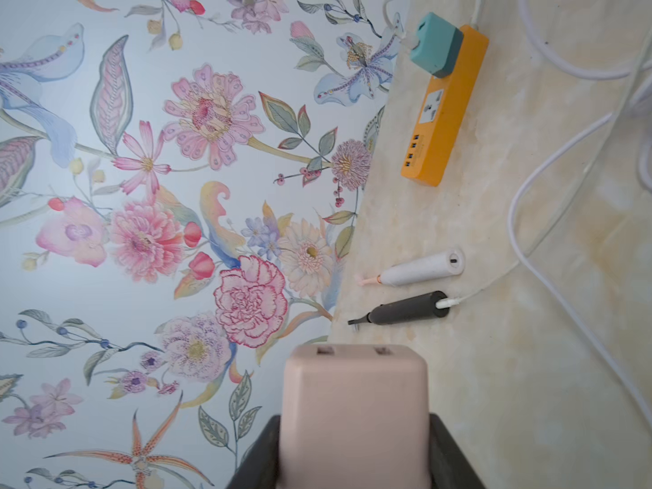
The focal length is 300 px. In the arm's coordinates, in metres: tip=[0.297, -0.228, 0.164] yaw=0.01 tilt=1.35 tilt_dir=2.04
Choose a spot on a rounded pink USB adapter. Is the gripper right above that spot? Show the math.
Rounded pink USB adapter: at (351, 418)
Going straight down, the gripper lands at: (631, 448)
Gap right in the picture ≈ 0.020 m, after correcting for the viewing angle (in raw pixels, the point is left of the landing spot)
Gap up in the picture ≈ 0.001 m
Picture right, in the arm's axes = (cos(yaw), sin(yaw)) = (cos(0.01), sin(0.01)) = (1.000, 0.010)
Picture up, in the arm's axes = (-sin(yaw), cos(yaw)) = (-0.010, 1.000)
Move = gap right × picture right + gap up × picture up = 0.020 × (1.000, 0.010) + 0.001 × (-0.010, 1.000) = (0.020, 0.001) m
Goal = tip + move = (0.297, -0.228) + (0.020, 0.001) = (0.317, -0.227) m
Distance to move = √(0.020² + 0.001²) = 0.02002 m
Lined up (within 0.02 m)? 0.02002 ≥ 0.02, so no
